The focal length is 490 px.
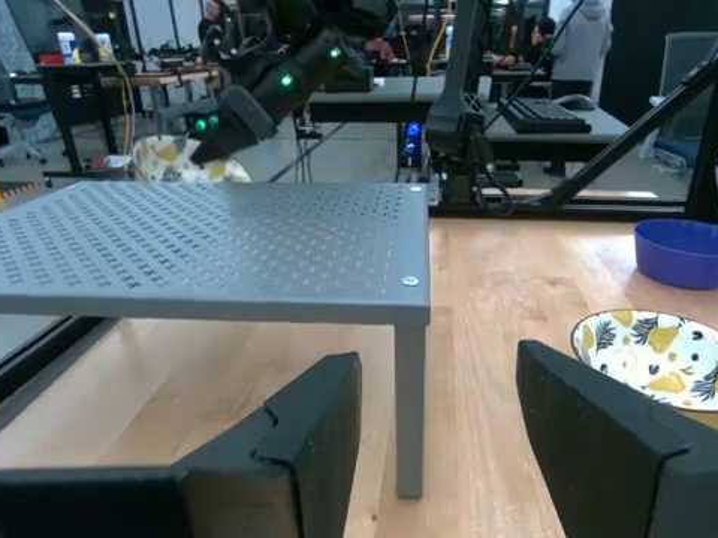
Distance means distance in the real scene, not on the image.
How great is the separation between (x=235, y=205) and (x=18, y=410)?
238mm

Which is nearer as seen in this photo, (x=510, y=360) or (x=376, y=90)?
(x=510, y=360)

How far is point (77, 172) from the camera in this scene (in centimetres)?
378.2

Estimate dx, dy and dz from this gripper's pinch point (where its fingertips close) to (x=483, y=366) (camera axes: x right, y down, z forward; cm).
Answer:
(9.2, 6.5, 30.7)

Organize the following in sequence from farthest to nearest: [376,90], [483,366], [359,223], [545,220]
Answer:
[376,90] > [545,220] > [483,366] > [359,223]

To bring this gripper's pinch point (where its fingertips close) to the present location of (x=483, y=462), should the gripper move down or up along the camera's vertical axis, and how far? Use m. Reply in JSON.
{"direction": "down", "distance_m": 0.111}

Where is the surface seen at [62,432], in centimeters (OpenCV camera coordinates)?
(-22.1, 12.2, 37.2)

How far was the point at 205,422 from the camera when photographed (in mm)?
372

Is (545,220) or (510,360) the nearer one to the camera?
(510,360)

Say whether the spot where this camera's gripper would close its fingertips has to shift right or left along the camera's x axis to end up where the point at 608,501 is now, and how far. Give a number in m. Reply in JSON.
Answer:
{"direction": "right", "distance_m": 0.019}

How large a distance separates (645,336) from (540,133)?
0.804 m

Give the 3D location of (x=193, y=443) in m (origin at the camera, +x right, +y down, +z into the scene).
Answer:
(-0.118, 0.125, 0.354)

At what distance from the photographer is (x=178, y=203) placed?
0.399 m

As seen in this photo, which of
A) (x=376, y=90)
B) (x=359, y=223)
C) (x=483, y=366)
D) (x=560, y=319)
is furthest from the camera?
(x=376, y=90)

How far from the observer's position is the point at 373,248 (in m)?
0.297

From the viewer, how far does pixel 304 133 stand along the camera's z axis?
4.276ft

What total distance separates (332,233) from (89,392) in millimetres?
257

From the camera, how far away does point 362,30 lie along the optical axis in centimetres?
52.2

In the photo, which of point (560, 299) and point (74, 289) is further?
point (560, 299)

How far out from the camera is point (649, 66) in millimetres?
3071

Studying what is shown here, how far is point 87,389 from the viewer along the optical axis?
41.6 cm

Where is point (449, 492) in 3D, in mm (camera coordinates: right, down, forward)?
(58, 142, 302)

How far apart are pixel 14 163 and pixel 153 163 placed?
14.546 feet

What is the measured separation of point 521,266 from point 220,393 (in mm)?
387

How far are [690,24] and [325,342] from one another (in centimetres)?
367.4

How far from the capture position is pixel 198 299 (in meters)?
0.245

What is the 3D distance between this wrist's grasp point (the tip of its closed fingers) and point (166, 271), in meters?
0.211
